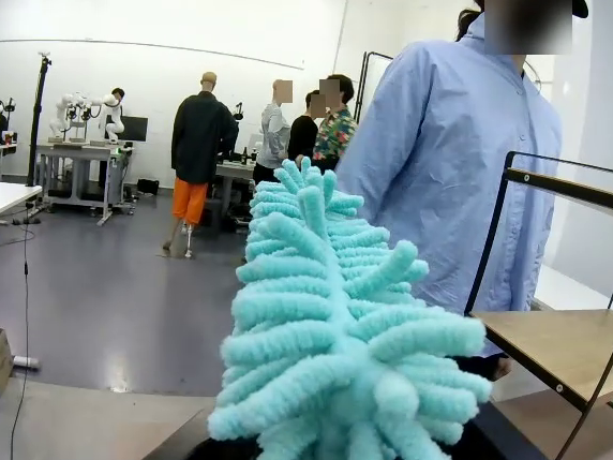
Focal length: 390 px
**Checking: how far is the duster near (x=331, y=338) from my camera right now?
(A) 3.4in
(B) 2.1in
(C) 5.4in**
A

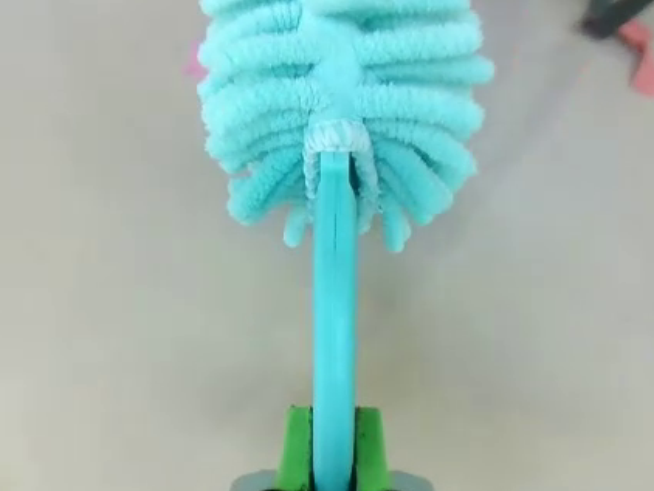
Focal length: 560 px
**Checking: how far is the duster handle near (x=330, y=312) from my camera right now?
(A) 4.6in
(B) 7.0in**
A

